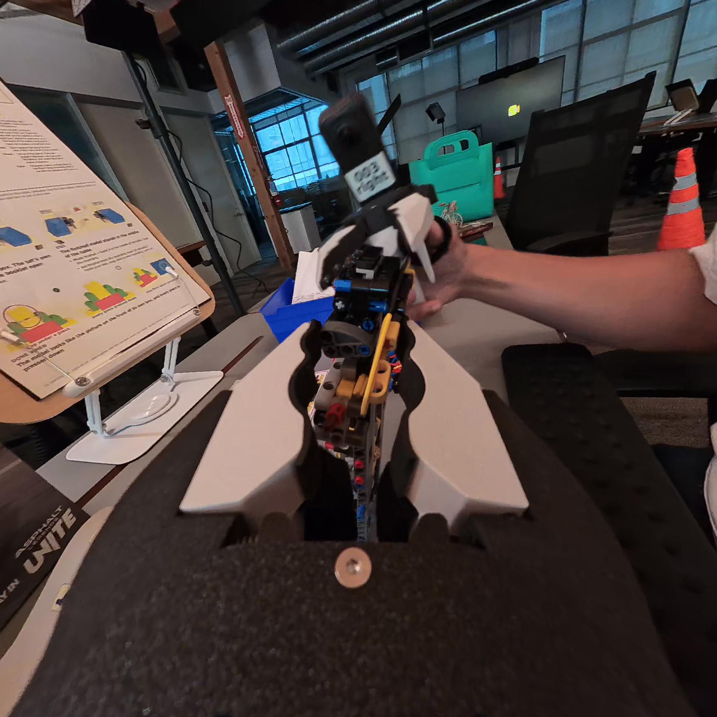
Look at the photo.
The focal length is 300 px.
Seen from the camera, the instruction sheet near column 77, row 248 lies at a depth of 418 millimeters.
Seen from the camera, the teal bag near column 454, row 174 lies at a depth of 1192 millimeters.
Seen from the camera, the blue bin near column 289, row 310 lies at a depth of 538 millimeters.
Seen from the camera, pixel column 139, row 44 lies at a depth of 613 millimeters.
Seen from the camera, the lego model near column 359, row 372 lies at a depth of 135 millimeters.
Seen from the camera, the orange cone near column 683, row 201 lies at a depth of 1506 millimeters.
